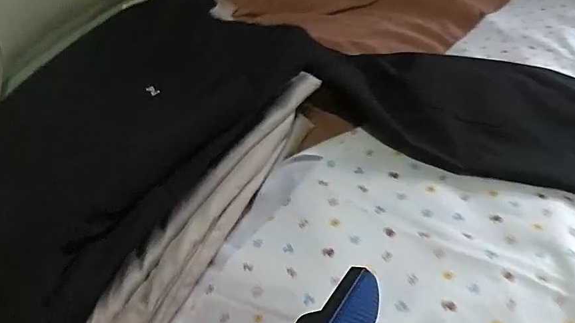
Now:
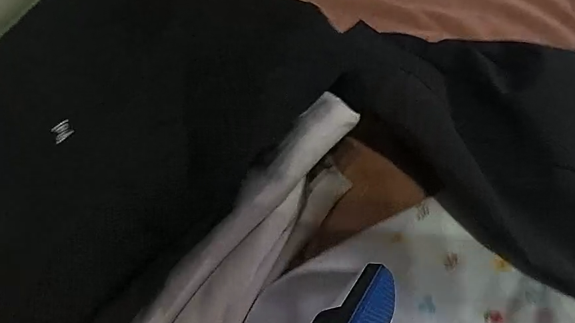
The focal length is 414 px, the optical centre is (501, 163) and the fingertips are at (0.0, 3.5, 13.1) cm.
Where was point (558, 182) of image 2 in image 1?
[427, 114]
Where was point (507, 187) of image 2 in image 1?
[398, 117]
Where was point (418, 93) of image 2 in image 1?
[348, 78]
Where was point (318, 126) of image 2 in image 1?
[301, 85]
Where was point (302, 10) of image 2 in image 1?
[278, 31]
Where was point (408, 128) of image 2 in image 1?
[345, 92]
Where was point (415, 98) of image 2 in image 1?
[346, 80]
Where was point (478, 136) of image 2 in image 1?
[381, 96]
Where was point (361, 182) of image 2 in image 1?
[319, 124]
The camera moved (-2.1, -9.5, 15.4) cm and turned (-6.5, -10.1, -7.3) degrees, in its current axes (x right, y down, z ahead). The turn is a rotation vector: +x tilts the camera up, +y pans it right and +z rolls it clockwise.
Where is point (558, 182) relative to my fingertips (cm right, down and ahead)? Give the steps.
Same point in image 1: (427, 114)
Lens distortion: small
With the camera's turn undone = (427, 114) rotated by (6.5, 10.1, 7.3) degrees = (510, 62)
Shift in y = 62 - 182 = -120 px
Pixels from centre = 62 - 163 = -101 px
Depth = (focal length × move down - pixels from centre × move ahead) / shift = (414 × (-9.5) - (-101) × 15.4) / (-120) = (-3933 - (-1555.4)) / (-120) = -2377.6 / (-120) = 19.8 cm
Right of the camera = (x - centre x) × depth / focal length = (558 - 501) × 19.8 / 414 = 2.7 cm
Down from the camera = (y - centre y) × depth / focal length = (182 - 163) × 19.8 / 414 = 0.9 cm
Offset = (right, down, depth) - fingertips = (2.7, 0.9, 19.8) - (0.0, 3.5, 13.1) = (2.7, -2.6, 6.7) cm
Between the fingers? no
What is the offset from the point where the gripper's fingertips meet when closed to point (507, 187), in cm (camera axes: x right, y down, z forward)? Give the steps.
Same point in image 1: (398, 117)
Lens distortion: small
With the camera's turn undone = (398, 117) rotated by (6.5, 10.1, 7.3) degrees = (481, 62)
Shift in y = 62 - 187 = -125 px
Pixels from centre = 62 - 163 = -101 px
Depth = (focal length × move down - pixels from centre × move ahead) / shift = (414 × (-9.5) - (-101) × 15.4) / (-125) = (-3933 - (-1555.4)) / (-125) = -2377.6 / (-125) = 19.0 cm
Right of the camera = (x - centre x) × depth / focal length = (507 - 501) × 19.0 / 414 = 0.3 cm
Down from the camera = (y - centre y) × depth / focal length = (187 - 163) × 19.0 / 414 = 1.1 cm
Offset = (right, down, depth) - fingertips = (0.3, 1.1, 19.0) - (0.0, 3.5, 13.1) = (0.3, -2.4, 5.9) cm
Between the fingers? no
